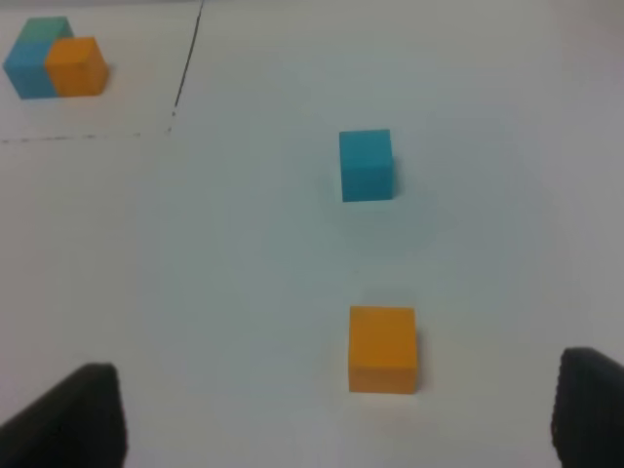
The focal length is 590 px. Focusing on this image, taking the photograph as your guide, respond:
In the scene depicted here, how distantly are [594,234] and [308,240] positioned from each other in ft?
0.696

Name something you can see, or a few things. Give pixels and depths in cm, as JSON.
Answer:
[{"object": "blue cube", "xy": [366, 164], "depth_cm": 44.5}, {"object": "orange cube", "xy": [382, 349], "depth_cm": 34.7}]

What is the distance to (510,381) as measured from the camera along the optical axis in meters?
0.371

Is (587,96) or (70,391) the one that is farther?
(587,96)

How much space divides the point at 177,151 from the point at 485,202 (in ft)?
0.847

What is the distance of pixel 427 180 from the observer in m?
0.483

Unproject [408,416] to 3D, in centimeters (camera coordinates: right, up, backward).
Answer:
(5.6, -10.9, -35.8)

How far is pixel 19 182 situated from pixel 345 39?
0.339 meters

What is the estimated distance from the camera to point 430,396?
367 mm

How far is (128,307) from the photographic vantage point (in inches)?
16.16

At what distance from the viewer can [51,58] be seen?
1.762 ft

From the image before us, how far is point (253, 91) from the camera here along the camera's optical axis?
0.562 m

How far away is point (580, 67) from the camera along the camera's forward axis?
1.893ft

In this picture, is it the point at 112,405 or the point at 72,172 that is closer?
the point at 112,405

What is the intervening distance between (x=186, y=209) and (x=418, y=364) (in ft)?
0.706

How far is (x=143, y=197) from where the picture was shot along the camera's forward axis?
47.6 cm

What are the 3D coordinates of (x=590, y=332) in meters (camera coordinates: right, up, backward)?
(0.180, -0.064, -0.392)
